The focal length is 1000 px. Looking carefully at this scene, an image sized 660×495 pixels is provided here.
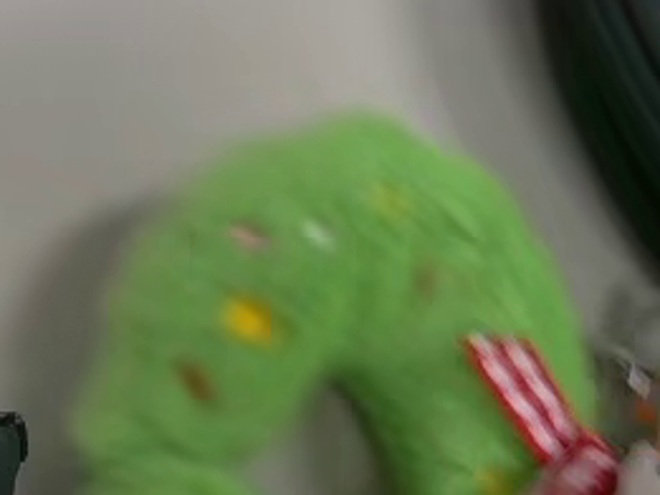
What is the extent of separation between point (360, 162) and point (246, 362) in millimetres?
25

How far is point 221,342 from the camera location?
104mm

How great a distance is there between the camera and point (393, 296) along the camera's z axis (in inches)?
4.27

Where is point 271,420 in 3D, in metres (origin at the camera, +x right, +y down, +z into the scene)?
(-0.006, 0.019, 0.108)

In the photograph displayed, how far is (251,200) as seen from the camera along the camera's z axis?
10.7 cm

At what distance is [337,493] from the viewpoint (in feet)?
0.394

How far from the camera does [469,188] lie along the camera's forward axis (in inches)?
4.59

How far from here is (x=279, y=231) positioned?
0.348 ft

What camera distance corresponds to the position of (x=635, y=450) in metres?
0.117

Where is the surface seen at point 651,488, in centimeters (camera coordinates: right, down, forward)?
(3.7, 2.8, 11.3)

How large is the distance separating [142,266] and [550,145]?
0.242 feet

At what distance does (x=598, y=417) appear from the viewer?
12.9 centimetres

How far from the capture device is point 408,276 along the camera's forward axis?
108 mm

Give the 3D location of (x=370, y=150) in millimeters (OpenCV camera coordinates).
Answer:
(4, -11, 113)
